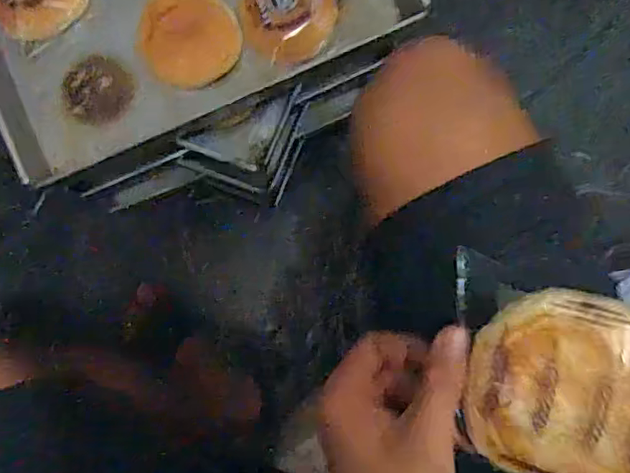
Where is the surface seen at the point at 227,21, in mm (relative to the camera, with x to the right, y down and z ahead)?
(-87, -212, 544)

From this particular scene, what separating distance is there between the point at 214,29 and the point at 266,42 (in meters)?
0.052

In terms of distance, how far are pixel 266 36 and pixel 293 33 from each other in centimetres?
2.7

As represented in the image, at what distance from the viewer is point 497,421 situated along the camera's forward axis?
30.2 centimetres

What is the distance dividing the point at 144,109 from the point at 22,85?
12.4 cm

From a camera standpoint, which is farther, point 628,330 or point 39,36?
point 39,36

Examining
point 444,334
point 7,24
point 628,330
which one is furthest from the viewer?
point 7,24

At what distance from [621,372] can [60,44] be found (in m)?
0.546

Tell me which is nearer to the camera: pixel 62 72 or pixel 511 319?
pixel 511 319

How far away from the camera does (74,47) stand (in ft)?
1.818

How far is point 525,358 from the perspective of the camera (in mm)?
294

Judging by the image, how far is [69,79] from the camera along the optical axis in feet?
1.815

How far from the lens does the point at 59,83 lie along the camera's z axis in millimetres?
549

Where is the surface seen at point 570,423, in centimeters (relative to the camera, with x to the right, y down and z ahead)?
(12.0, 8.8, 28.8)

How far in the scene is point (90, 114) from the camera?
56.0 centimetres

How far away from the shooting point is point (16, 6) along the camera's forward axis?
533 mm

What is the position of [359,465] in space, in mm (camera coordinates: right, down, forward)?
(22, 119, 309)

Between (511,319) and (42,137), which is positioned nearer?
(511,319)

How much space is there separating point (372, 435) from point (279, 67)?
366 millimetres

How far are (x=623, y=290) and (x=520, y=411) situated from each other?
0.481m

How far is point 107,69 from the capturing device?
1.844 ft

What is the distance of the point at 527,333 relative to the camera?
0.294 m

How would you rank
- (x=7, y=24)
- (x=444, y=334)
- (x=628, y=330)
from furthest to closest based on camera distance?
(x=7, y=24), (x=444, y=334), (x=628, y=330)
